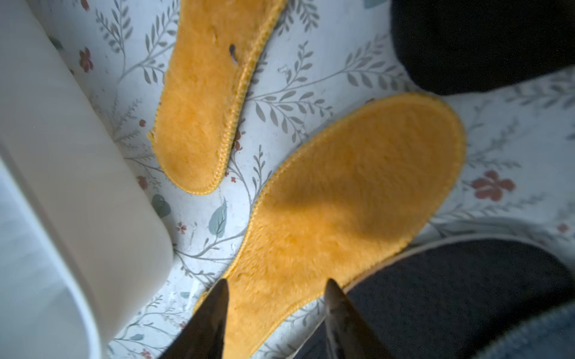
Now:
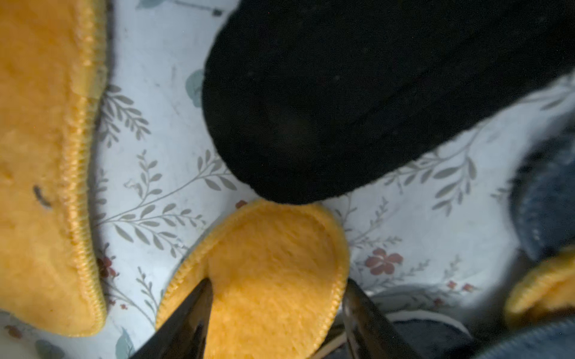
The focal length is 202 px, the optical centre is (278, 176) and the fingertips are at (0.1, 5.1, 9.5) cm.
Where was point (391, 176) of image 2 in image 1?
[530, 96]
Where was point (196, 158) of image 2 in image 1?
[347, 53]
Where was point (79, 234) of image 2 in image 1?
[239, 95]
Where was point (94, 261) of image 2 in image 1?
[236, 124]
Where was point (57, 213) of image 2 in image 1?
[237, 70]
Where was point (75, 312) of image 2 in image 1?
[206, 166]
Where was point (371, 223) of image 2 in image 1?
[492, 142]
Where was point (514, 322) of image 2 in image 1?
out of view
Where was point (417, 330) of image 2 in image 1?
[513, 258]
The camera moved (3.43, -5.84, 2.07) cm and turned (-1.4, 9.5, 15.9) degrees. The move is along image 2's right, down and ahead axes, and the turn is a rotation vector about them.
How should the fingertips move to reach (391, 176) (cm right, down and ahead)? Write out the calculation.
Match in image 1: (530, 96)
Lens distortion: small
Without the rotation = (530, 96) rotated by (1.4, -9.5, -15.9) degrees = (435, 51)
Shift in y = 51 - 176 = -125 px
Pixels from centre = 51 - 176 = -125 px
Depth = (focal length * move down - pixels from centre * move ahead) / shift = (202 * (-5.84) - (-125) * 2.07) / (-125) = (-1179.68 - (-258.75)) / (-125) = -920.93 / (-125) = 7.4 cm
Right of the camera = (x - centre x) * depth / focal length = (391 - 278) * 7.4 / 202 = 4.1 cm
Down from the camera = (y - centre y) * depth / focal length = (176 - 176) * 7.4 / 202 = 0.0 cm
Offset = (right, down, depth) - fingertips = (4.1, 0.0, 7.4) - (0.1, 5.1, 9.5) = (4.0, -5.1, -2.1) cm
Between the fingers? no
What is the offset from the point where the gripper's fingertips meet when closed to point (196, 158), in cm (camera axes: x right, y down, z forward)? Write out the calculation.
Match in image 1: (347, 53)
Lens distortion: small
Without the rotation = (347, 53) rotated by (1.4, -9.5, -15.9) degrees = (277, 40)
Shift in y = 40 - 158 = -118 px
Pixels from centre = 40 - 176 = -136 px
Depth = (focal length * move down - pixels from centre * move ahead) / shift = (202 * (-5.84) - (-136) * 2.07) / (-118) = (-1179.68 - (-281.52)) / (-118) = -898.16 / (-118) = 7.6 cm
Right of the camera = (x - centre x) * depth / focal length = (196 - 278) * 7.6 / 202 = -3.1 cm
Down from the camera = (y - centre y) * depth / focal length = (158 - 176) * 7.6 / 202 = -0.7 cm
Offset = (right, down, depth) - fingertips = (-3.1, -0.7, 7.6) - (0.1, 5.1, 9.5) = (-3.2, -5.8, -1.9) cm
Between the fingers? no
